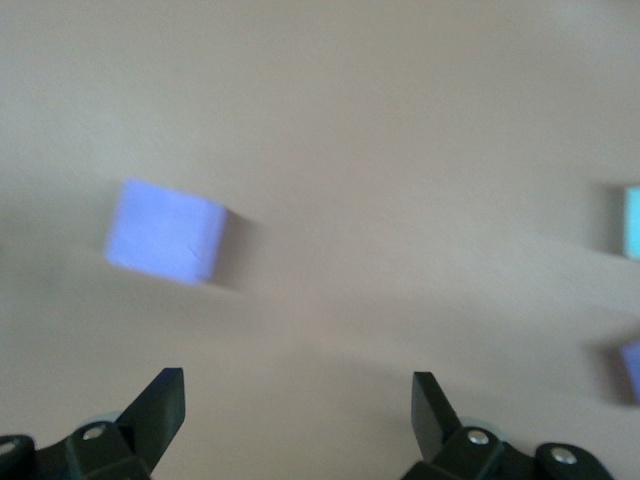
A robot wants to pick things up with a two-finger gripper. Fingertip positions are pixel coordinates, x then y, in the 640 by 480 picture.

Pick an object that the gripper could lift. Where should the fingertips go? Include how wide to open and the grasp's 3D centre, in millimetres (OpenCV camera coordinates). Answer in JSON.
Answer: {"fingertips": [[167, 284], [183, 178]], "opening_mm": 81, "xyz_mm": [-111, -10, 290]}

